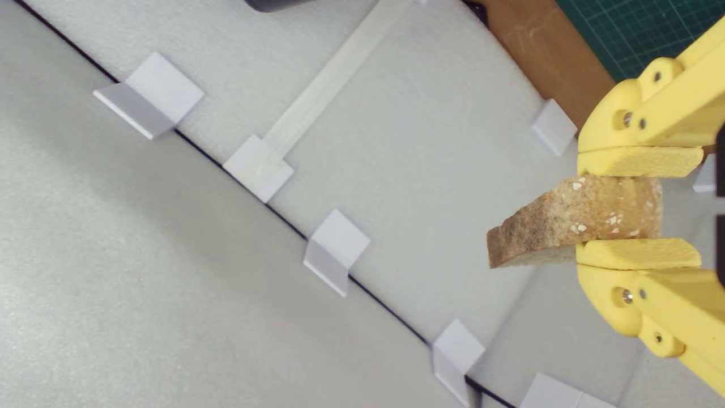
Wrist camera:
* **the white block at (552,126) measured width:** 8.2cm.
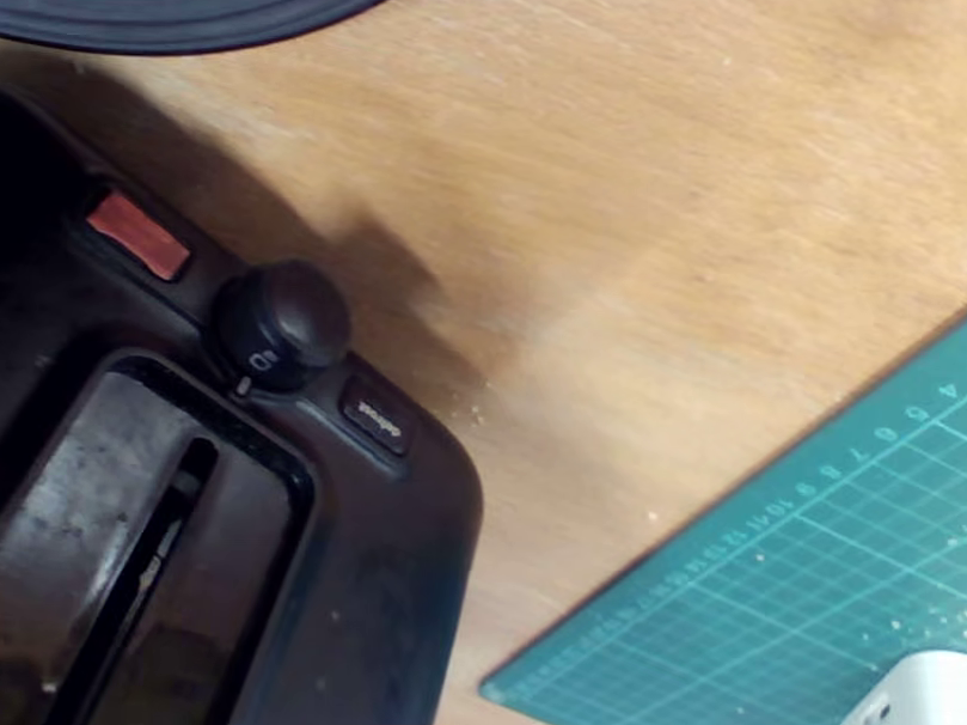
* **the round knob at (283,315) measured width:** 3.9cm.
